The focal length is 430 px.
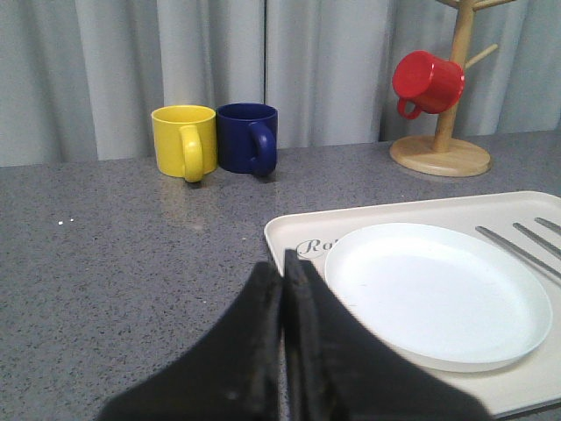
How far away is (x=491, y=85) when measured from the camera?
0.76 metres

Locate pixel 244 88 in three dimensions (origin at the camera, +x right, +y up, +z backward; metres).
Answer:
(-0.057, 0.158, -0.663)

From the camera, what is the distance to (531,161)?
681 millimetres

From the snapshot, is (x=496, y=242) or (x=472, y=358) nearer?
(x=472, y=358)

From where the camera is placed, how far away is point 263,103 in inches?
26.84

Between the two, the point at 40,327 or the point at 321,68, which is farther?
the point at 321,68

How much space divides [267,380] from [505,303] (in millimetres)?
365

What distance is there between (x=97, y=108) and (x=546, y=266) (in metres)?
0.59

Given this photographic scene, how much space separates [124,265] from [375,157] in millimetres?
422

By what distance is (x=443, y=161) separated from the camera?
64.5 centimetres

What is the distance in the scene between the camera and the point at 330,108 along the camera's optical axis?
0.71 metres

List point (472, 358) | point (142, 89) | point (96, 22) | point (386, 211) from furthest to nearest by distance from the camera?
point (142, 89), point (96, 22), point (386, 211), point (472, 358)

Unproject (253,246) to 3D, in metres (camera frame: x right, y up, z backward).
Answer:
(-0.029, -0.058, -0.454)

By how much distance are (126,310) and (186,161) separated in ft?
0.76

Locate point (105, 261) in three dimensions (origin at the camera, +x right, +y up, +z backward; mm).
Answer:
(-173, -70, -425)

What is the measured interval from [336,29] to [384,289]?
1.405 feet

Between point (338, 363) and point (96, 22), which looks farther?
point (96, 22)

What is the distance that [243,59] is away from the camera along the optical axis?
643 millimetres

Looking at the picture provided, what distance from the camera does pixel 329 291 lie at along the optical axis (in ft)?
0.32

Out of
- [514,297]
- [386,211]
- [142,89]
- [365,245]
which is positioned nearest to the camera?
[514,297]

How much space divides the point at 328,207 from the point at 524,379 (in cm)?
27.9

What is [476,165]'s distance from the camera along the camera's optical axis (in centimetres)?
63.4

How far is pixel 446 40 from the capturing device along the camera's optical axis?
2.300 ft
